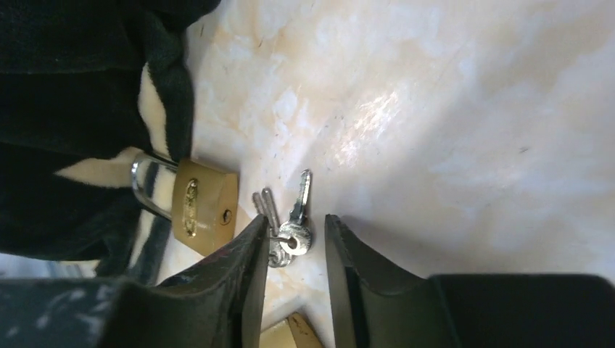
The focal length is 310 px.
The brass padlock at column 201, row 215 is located 0.069 m from the end effector's fingertips.
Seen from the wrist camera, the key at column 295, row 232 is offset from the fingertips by 0.002 m left.
